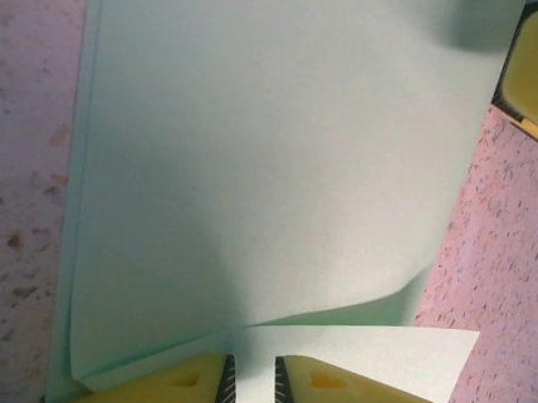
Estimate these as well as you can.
What's the left-right, up-down, front-back correction to get the jaws on the paper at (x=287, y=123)? Round it. Answer in a sentence. Go 1 centimetre to the right, 5 centimetres up and 1 centimetre forward.
